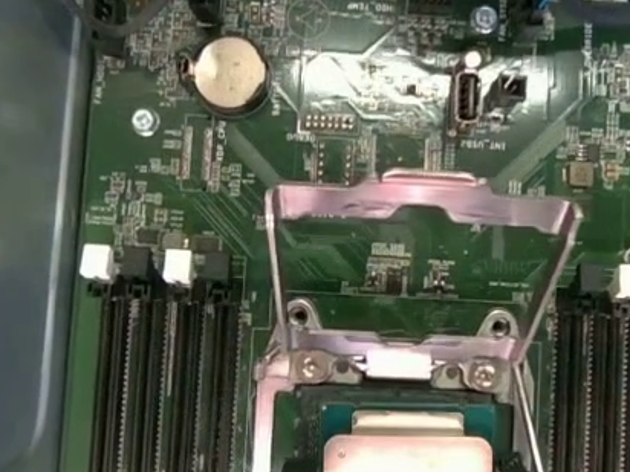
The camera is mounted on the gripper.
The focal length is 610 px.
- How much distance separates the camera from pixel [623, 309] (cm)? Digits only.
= 15.6
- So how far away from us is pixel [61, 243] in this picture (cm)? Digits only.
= 16.9
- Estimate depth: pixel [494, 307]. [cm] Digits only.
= 16.5
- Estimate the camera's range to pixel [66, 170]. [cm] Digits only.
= 17.0
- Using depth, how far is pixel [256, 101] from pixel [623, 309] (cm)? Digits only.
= 11.5
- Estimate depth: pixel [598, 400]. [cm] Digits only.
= 15.8
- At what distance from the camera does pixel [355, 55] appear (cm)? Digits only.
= 17.3
